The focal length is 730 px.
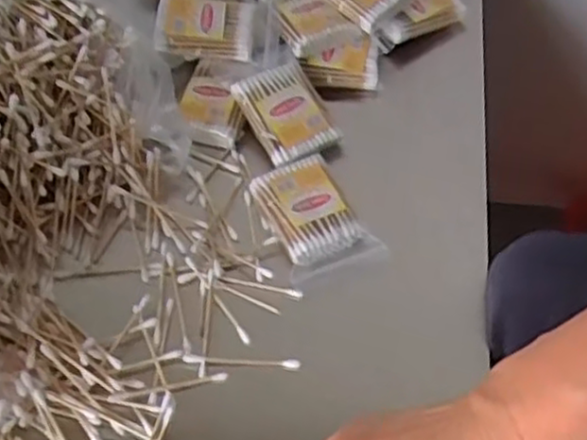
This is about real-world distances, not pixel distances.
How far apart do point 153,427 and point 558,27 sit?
607 mm

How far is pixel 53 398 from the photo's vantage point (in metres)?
0.440

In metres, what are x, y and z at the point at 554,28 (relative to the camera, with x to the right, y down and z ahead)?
(0.283, -0.208, 0.787)

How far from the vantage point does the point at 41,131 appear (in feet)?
1.633

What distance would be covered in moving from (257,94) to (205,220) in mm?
100

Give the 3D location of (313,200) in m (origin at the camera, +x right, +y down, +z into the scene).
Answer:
(0.013, -0.013, 0.496)

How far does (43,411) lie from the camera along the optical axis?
17.16 inches

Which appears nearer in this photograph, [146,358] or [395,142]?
[146,358]

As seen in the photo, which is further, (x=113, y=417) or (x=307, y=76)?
(x=307, y=76)

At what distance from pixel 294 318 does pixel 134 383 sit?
4.15 inches

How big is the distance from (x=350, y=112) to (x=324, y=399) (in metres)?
0.225

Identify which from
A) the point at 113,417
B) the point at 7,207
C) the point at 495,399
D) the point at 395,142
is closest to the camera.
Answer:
the point at 495,399

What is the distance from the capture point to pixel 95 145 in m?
0.510

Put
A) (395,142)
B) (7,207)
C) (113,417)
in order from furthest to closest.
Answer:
1. (395,142)
2. (7,207)
3. (113,417)

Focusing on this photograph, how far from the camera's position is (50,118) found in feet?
1.658

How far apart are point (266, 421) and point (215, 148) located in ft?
0.673

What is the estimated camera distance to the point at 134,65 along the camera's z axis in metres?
0.521

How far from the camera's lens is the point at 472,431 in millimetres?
296

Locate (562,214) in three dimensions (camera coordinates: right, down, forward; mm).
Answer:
(379, -7, 1020)

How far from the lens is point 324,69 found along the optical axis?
559 millimetres

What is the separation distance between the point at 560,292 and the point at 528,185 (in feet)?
2.033

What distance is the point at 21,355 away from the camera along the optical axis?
17.83 inches

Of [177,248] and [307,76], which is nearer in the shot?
[177,248]
